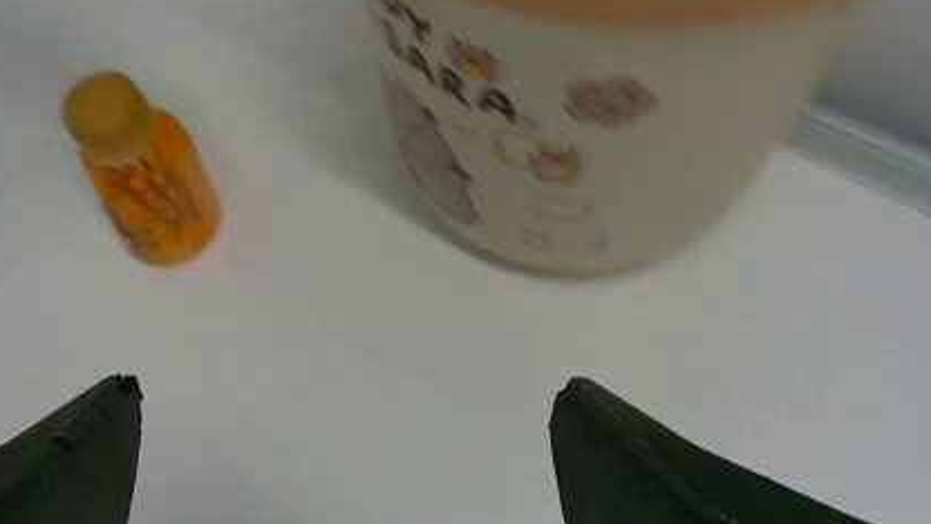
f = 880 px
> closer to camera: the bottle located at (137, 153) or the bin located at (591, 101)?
bin
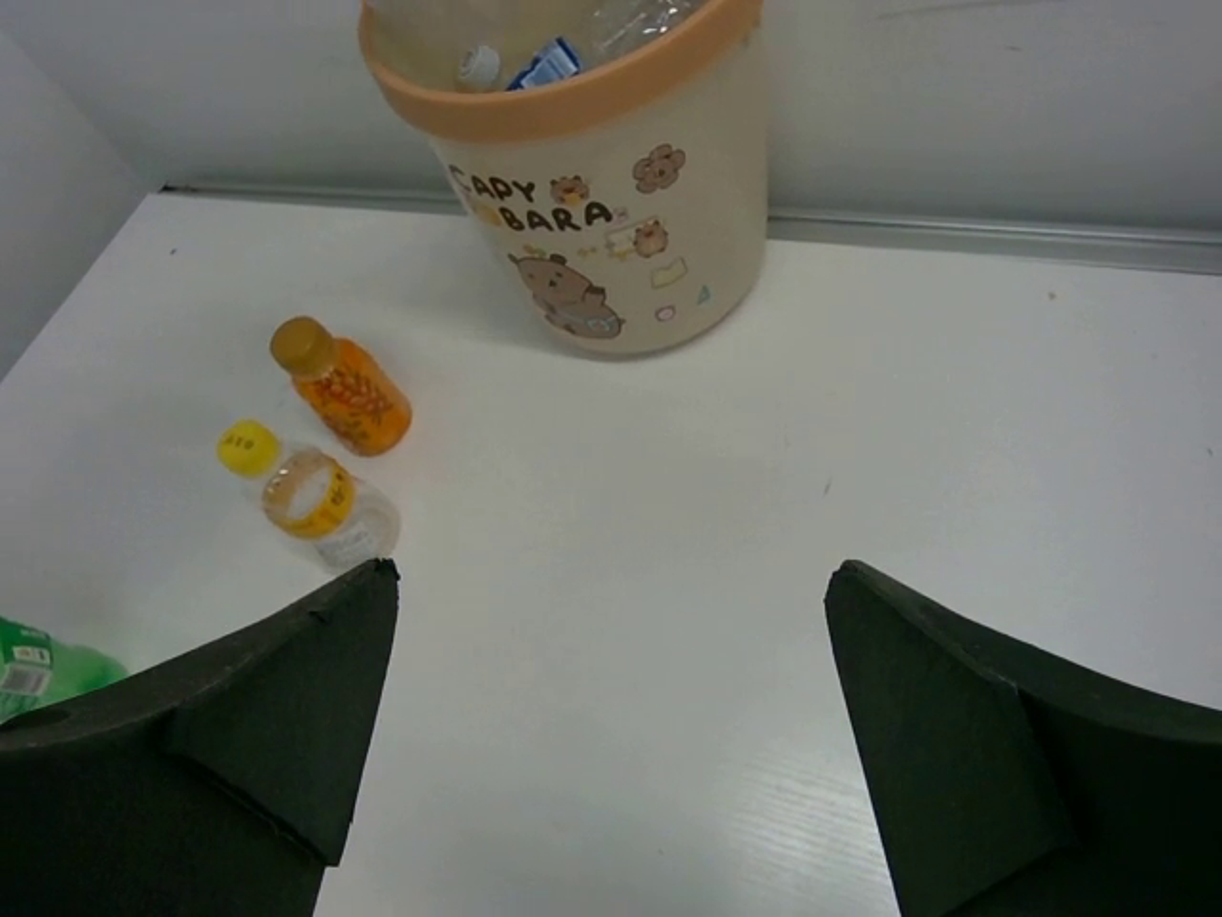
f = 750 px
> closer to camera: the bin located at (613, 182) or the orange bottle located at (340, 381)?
bin
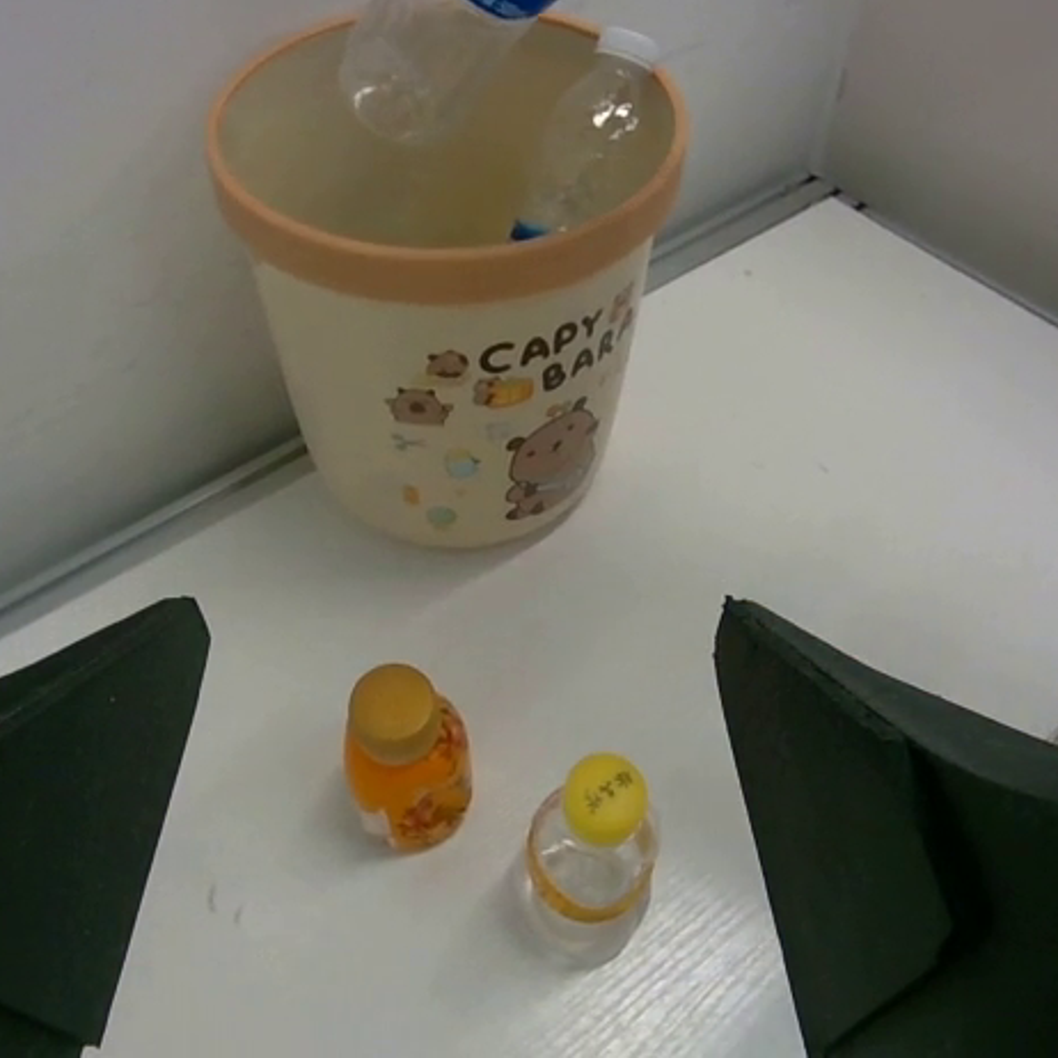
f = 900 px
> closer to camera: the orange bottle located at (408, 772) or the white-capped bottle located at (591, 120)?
orange bottle
